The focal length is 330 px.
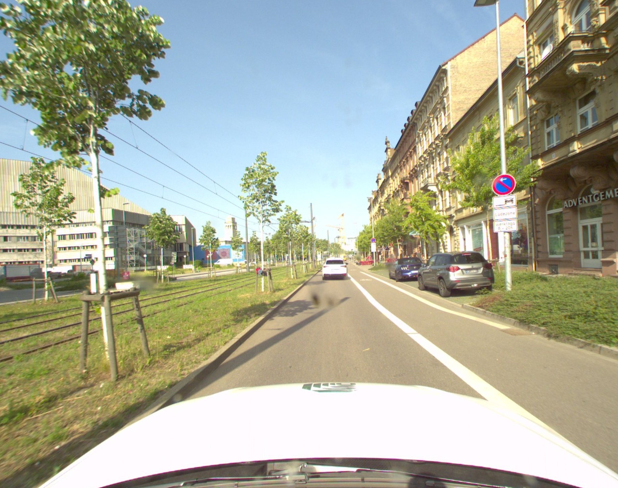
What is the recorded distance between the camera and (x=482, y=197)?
13411 millimetres

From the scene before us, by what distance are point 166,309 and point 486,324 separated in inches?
372

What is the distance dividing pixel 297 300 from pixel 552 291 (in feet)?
25.0

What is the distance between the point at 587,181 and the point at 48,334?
795 inches

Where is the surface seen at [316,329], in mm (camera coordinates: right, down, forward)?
(183, 1813, 6916)

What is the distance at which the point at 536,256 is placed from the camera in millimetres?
17596

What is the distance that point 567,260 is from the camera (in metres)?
15.3

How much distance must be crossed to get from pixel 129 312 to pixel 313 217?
130 feet

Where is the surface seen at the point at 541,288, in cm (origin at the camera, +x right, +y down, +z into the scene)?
(558, 105, 752)

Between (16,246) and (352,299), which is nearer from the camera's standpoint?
(352,299)

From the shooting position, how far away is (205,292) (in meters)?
16.7

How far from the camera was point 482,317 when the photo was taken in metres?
7.72

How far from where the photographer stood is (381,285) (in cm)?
1639

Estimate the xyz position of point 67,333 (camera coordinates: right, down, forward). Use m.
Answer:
(-5.74, 2.14, 8.03)

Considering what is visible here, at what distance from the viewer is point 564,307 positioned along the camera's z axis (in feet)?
20.2

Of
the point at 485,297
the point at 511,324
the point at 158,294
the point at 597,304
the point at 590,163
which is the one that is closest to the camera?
the point at 597,304

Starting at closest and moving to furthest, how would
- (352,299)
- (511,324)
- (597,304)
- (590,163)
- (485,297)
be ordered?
(597,304) → (511,324) → (485,297) → (352,299) → (590,163)

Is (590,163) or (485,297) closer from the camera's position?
(485,297)

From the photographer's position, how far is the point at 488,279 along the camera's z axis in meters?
10.9

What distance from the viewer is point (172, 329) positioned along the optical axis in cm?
785

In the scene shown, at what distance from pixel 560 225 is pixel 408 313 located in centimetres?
1447

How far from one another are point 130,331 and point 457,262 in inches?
397

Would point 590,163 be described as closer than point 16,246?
Yes
